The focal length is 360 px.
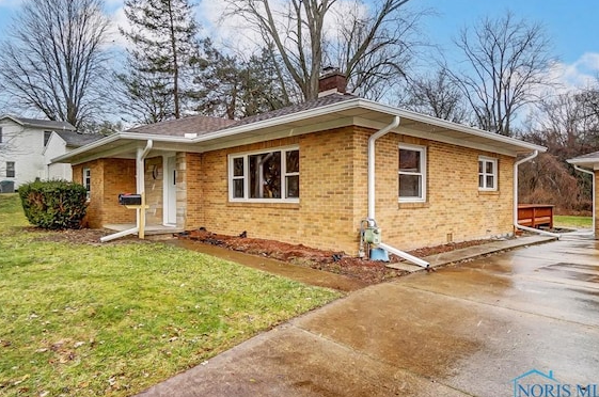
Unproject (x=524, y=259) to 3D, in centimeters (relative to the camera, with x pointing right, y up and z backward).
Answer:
(454, -124, -751)

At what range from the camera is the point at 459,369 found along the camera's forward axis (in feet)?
9.34

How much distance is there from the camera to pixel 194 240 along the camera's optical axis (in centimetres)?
941

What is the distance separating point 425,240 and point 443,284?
3080mm

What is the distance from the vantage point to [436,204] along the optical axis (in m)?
8.66

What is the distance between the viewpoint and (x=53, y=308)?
3.97 metres

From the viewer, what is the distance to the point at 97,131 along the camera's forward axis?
99.7ft

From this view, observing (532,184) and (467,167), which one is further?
(532,184)

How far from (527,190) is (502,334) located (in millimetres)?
21997

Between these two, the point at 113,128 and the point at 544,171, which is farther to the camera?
the point at 113,128

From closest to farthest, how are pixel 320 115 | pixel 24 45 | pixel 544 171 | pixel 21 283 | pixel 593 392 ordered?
1. pixel 593 392
2. pixel 21 283
3. pixel 320 115
4. pixel 544 171
5. pixel 24 45

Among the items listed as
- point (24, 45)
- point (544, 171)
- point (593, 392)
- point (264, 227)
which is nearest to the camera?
point (593, 392)

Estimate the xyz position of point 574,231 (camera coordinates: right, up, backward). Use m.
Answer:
(10.14, -1.20, -13.79)

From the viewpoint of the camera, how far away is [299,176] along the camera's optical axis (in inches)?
311

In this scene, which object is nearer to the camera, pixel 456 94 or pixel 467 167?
pixel 467 167

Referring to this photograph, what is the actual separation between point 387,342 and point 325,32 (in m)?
20.4

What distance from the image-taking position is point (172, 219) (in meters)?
11.4

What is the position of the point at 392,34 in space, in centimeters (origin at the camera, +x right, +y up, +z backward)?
(511, 906, -2009)

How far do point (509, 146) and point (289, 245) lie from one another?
7.45m

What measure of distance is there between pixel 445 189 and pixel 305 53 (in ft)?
49.2

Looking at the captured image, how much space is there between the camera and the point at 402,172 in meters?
7.98

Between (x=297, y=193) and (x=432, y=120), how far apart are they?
3.17m

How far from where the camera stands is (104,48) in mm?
27693
